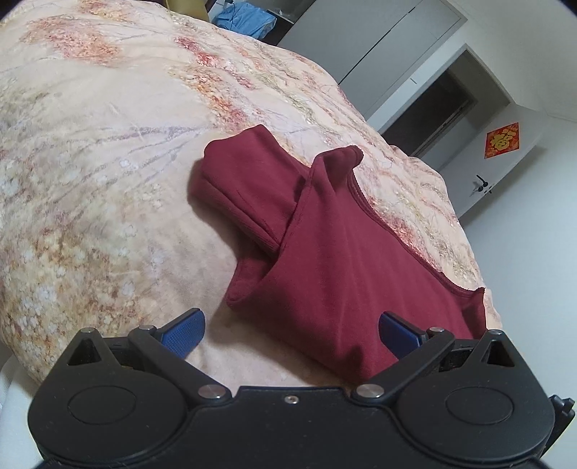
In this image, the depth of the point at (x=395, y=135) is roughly 390.6 centimetres.
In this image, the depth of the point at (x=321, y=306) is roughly 15.6 centimetres.
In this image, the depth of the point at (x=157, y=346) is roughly 7.9 centimetres.
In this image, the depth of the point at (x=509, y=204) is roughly 190.9 centimetres.
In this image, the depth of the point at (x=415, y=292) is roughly 30.9 centimetres.
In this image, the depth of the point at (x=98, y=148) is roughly 14.2 centimetres.
